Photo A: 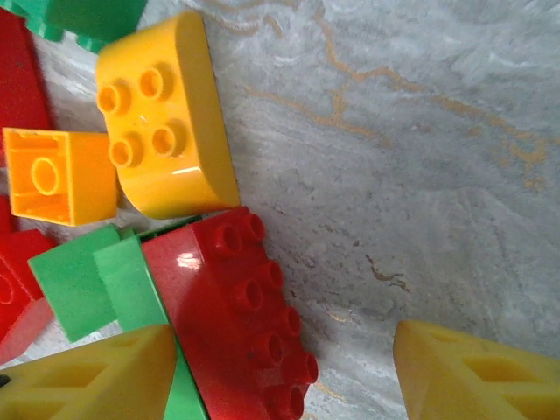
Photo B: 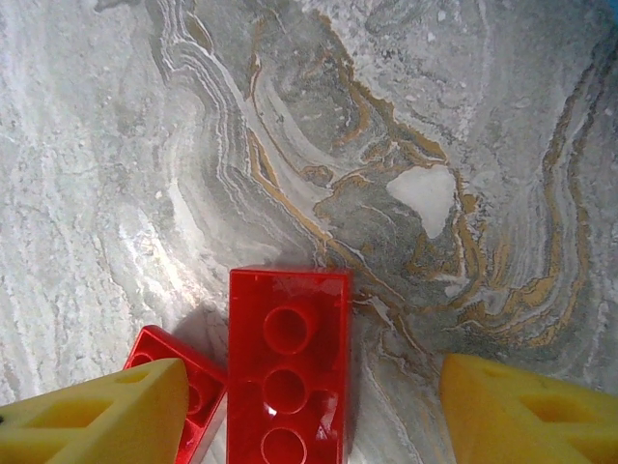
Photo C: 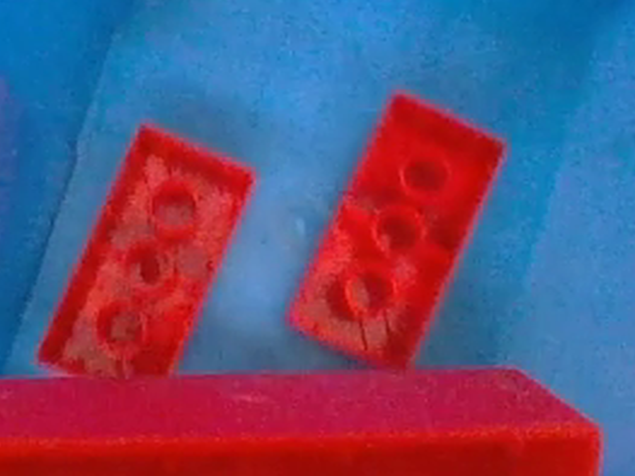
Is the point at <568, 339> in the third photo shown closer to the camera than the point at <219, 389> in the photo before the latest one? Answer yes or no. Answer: no
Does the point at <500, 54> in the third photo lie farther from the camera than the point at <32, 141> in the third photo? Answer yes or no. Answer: yes
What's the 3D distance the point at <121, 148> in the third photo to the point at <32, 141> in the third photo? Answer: approx. 5 centimeters
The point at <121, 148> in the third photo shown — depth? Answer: approx. 25 centimeters
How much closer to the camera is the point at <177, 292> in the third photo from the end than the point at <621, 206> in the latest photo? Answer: 13 centimeters
